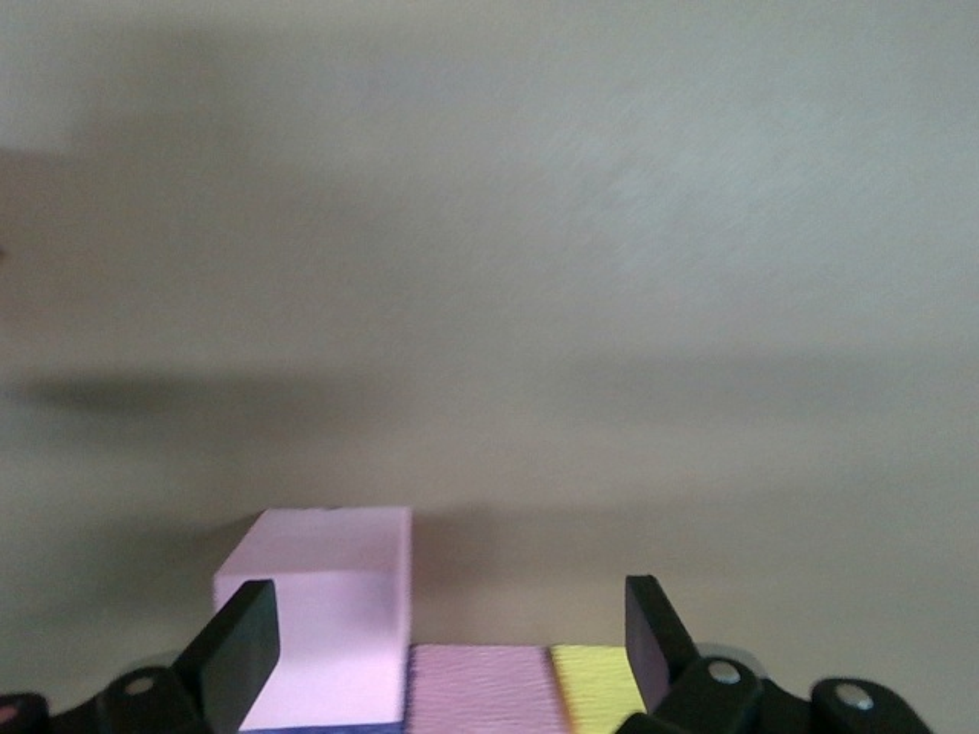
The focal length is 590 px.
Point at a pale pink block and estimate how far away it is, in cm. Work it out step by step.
Pixel: (474, 688)
Edge pixels: (412, 689), (557, 689)
Span in the image = 557 - 412 = 145 px
Physical span ≈ 6.1 cm
Depth = focal length · physical span / span in the image = 590 · 6.1 / 145 = 24.8 cm
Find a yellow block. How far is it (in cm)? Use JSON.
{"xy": [600, 691], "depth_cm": 25.1}
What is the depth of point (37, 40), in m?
0.22
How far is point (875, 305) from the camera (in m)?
0.27
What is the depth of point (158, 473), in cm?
24.9
